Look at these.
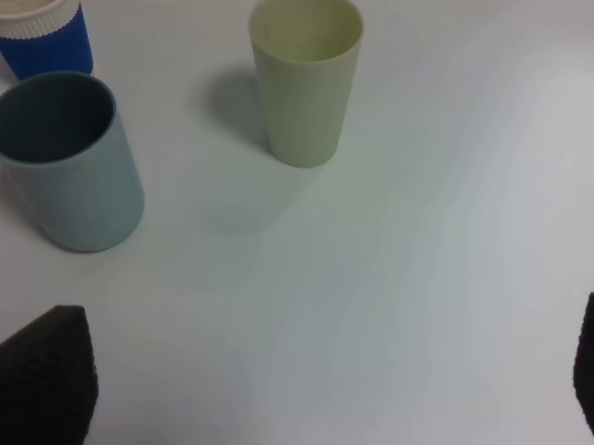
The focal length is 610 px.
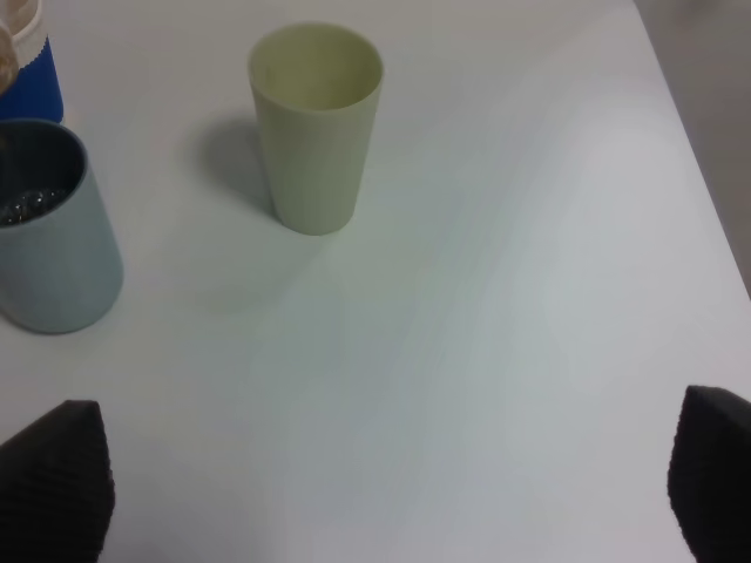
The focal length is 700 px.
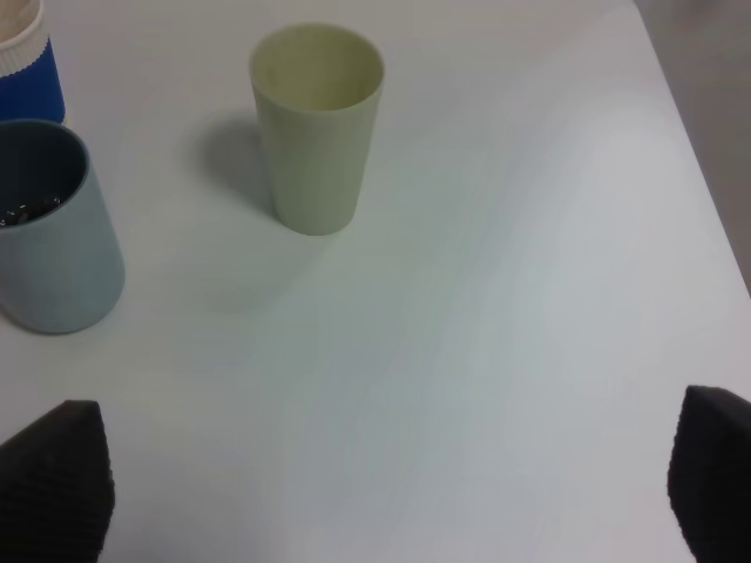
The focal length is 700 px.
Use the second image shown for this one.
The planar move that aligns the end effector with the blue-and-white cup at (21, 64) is 207 mm left and 34 mm up.
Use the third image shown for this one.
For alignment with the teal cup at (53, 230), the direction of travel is left.
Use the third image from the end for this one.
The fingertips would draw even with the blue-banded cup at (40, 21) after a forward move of 331 mm.
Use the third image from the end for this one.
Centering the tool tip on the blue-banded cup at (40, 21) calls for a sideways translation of 191 mm left.
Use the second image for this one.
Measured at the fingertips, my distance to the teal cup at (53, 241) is 259 mm.
